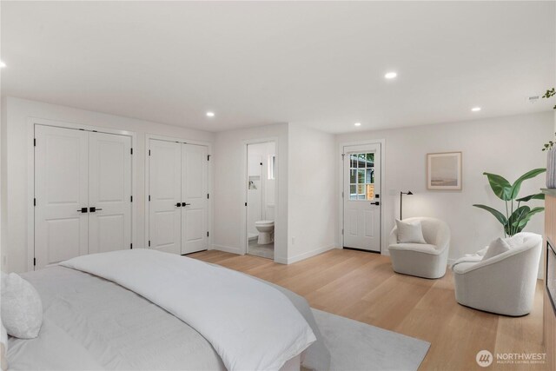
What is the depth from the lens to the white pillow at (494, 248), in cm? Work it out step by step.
Edge pixels: (482, 258), (510, 246)
Real span across the view ≈ 31.0 cm
Span in the image = √((510 - 482)² + (258 - 246)²) = 30 px
Focal length ≈ 290 px
Depth = focal length · real span / span in the image = 290 · 31.0 / 30 = 299.7 cm
